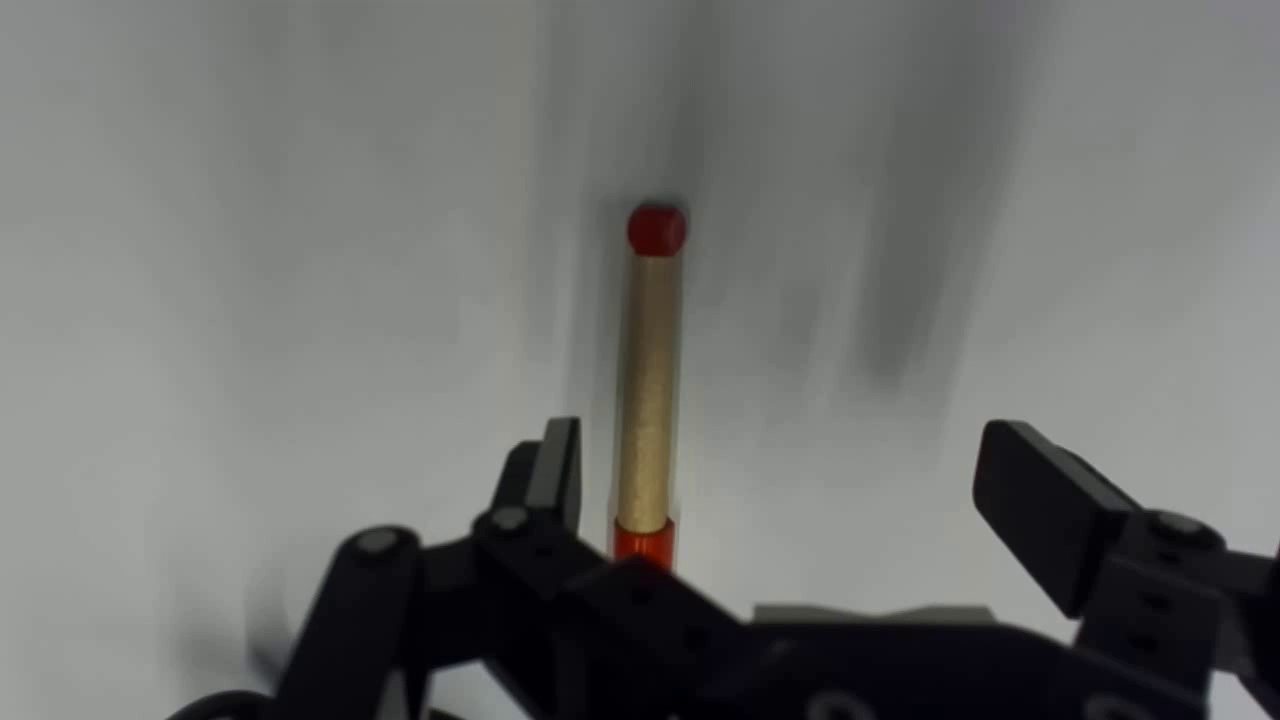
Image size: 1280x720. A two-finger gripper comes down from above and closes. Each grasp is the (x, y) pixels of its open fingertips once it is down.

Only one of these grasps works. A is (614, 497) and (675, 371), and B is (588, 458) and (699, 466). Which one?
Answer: B

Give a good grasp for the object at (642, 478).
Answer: [[577, 372], [718, 397]]

